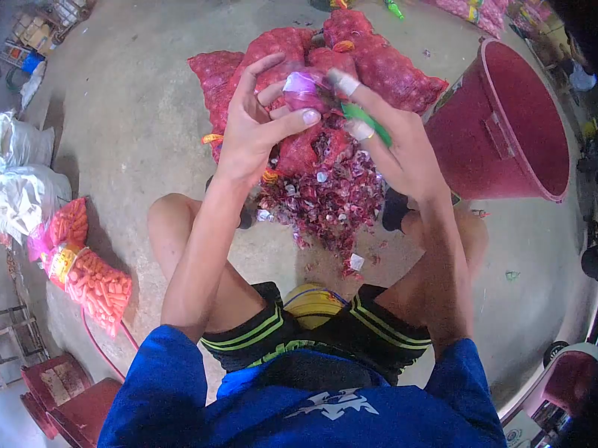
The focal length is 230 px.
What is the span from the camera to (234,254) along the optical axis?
0.841m

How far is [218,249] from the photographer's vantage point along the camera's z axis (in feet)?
0.919

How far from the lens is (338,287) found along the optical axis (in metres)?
0.810

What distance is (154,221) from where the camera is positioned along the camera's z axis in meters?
0.316

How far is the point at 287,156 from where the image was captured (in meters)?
0.757

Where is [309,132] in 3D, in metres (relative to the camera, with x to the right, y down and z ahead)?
(0.040, -0.308, 0.741)

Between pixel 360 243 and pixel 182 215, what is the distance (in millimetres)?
642

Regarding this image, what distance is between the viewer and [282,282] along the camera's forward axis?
32.66 inches

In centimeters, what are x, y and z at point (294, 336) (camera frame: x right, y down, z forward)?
(-0.4, 24.4, 46.0)

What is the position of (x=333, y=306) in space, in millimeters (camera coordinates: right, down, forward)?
(86, 202, 537)

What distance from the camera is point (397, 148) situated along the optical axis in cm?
21.3

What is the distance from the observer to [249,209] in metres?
0.818

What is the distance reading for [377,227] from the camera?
81.2cm

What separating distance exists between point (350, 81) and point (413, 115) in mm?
80

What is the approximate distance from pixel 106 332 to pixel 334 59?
4.858ft

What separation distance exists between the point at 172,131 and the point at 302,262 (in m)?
0.764

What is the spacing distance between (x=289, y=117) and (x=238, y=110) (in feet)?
0.228
